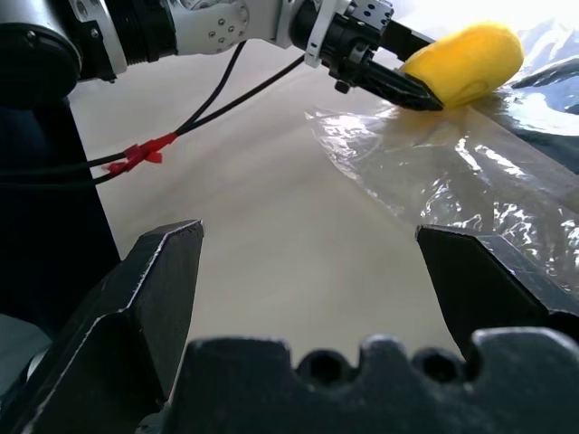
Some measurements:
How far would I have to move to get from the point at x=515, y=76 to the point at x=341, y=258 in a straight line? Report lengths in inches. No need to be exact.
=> ~8 in
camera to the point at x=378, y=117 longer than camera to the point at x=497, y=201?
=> Yes
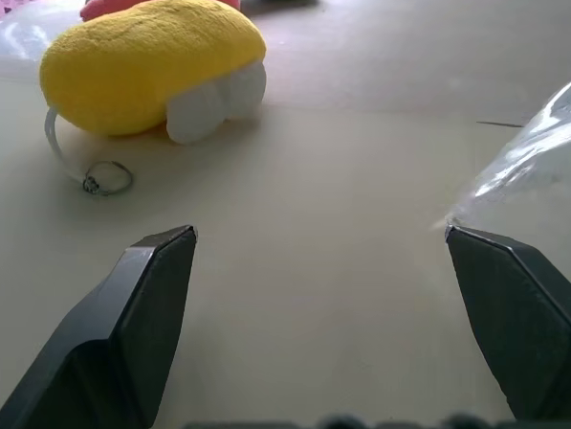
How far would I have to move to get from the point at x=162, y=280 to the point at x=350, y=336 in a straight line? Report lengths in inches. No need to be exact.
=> ~2 in
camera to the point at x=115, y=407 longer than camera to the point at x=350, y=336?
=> No
